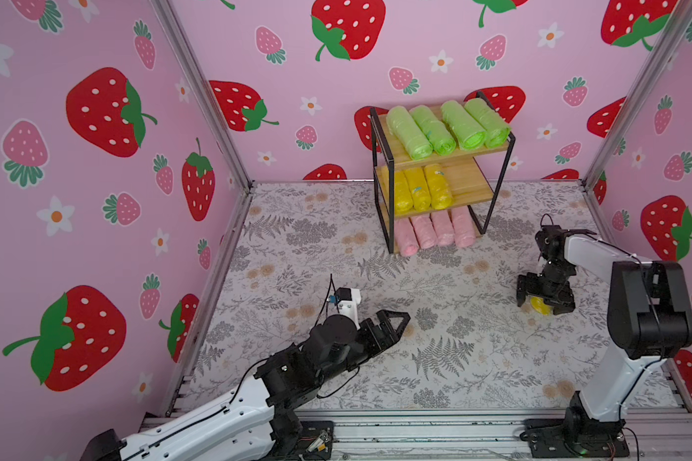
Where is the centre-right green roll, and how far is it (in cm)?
(496, 133), 80.3 cm
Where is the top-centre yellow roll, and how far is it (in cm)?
(421, 195), 90.2 cm
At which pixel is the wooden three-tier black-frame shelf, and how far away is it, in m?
(476, 173), 1.029 m
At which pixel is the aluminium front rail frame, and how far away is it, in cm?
(689, 451), 73.9 cm
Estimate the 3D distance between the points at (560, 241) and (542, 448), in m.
0.426
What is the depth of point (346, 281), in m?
0.994
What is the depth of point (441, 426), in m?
0.780
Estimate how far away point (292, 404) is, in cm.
55.4
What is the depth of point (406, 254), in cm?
103.1
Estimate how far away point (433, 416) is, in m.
0.793
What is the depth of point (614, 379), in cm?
57.4
